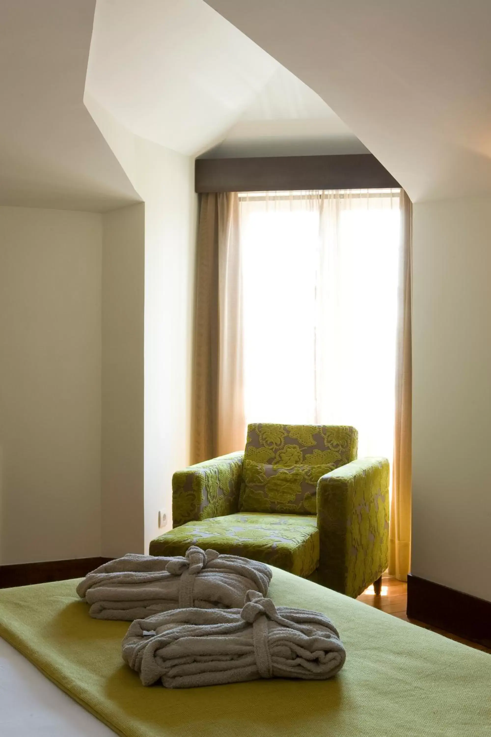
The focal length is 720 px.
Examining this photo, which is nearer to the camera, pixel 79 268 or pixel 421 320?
pixel 421 320

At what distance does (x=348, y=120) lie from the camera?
2932 mm

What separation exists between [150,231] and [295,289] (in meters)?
0.94

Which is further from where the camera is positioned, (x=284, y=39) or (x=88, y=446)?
(x=88, y=446)

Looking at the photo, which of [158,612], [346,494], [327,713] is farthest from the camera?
[346,494]

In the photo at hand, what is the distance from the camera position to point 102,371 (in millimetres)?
4113

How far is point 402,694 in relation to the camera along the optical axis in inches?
55.4

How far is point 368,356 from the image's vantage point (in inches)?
164

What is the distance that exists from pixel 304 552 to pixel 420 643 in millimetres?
1339

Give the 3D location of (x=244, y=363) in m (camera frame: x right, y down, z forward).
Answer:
(0.00, -0.03, 4.36)

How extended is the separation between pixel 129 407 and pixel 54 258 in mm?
948

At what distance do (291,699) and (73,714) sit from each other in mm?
415

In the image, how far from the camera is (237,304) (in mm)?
4355

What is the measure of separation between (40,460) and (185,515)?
3.67 feet

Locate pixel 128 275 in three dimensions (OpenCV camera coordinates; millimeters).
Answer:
(-644, -513, 3969)

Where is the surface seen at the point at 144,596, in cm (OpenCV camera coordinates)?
(-25, 57, 182)

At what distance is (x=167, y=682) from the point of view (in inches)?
56.4

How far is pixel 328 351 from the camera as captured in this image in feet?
13.9

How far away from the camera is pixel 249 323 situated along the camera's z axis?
438 cm

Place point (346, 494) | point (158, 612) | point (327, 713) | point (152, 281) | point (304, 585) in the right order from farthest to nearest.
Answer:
1. point (152, 281)
2. point (346, 494)
3. point (304, 585)
4. point (158, 612)
5. point (327, 713)

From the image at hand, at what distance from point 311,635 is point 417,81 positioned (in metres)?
1.90

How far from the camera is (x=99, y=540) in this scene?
163 inches

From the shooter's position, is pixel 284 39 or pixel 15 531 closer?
pixel 284 39
